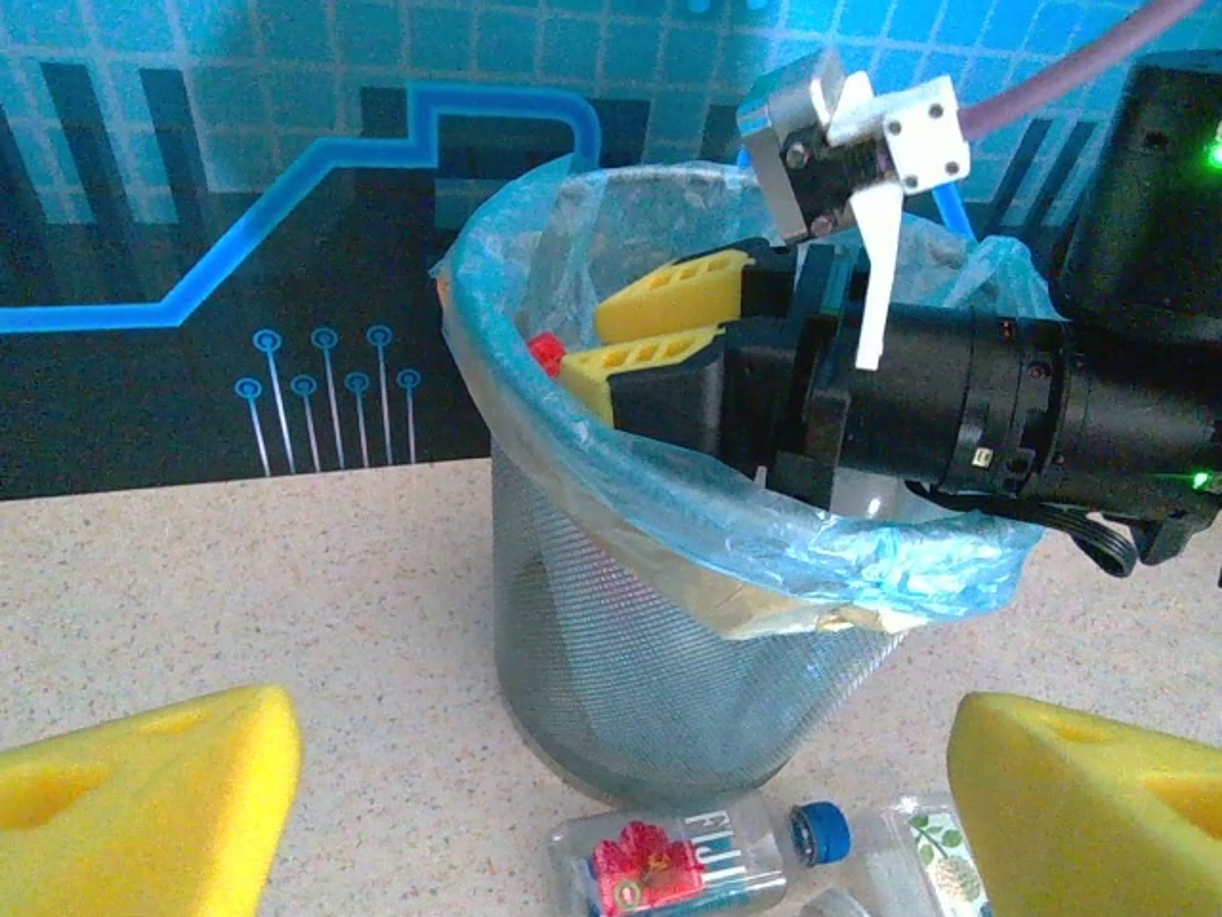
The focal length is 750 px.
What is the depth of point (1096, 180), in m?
0.19
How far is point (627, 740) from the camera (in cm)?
36.9
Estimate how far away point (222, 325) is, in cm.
48.5
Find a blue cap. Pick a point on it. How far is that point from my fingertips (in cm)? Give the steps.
Where the fingertips would meet: at (621, 730), depth ≈ 9.3 cm
Blue cap: at (821, 826), depth ≈ 40.0 cm
Ahead = object depth − fingertip depth = 40.0 − 9.3 = 30.7 cm
Right of the fingertips ≈ 11.3 cm
Down from the fingertips ≈ 16.5 cm
Distance = √(ahead² + right² + down²) = √(30.7² + 11.3² + 16.5²) = 36.6 cm
